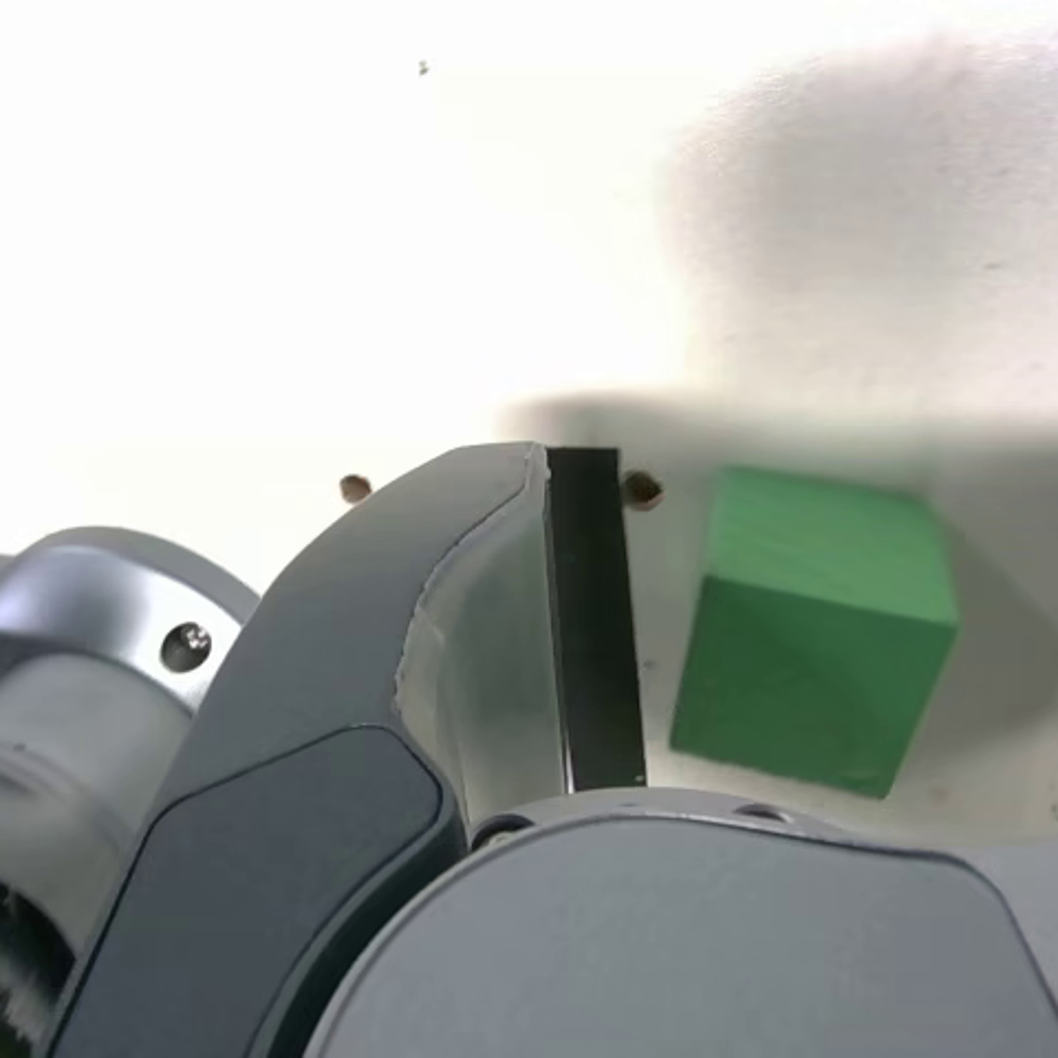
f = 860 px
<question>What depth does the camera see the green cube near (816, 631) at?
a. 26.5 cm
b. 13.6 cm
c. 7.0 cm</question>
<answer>b. 13.6 cm</answer>
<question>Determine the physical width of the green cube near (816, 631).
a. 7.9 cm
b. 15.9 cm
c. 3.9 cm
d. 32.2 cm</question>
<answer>c. 3.9 cm</answer>
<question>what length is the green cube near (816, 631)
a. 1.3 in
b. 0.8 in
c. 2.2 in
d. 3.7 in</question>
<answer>c. 2.2 in</answer>
